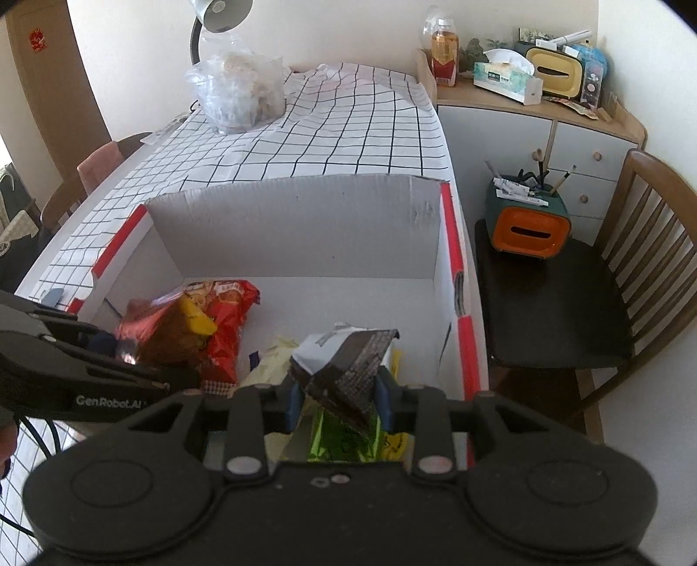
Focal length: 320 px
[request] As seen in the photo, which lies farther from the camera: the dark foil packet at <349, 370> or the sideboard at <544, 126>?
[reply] Measured from the camera, the farther of the dark foil packet at <349, 370> and the sideboard at <544, 126> is the sideboard.
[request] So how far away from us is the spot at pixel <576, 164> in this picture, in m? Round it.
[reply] Along the camera's viewing axis, the spot at pixel <576, 164> is 0.61 metres out.
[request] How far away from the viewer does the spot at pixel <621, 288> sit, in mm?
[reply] In this image, the depth of the spot at pixel <621, 288> is roughly 630 millimetres.
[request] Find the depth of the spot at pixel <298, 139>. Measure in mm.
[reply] The z-distance from the camera to the spot at pixel <298, 139> is 538 millimetres.
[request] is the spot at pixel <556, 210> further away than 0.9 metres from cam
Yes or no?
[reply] no
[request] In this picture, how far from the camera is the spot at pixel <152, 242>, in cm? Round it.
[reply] The z-distance from the camera to the spot at pixel <152, 242> is 28 centimetres.
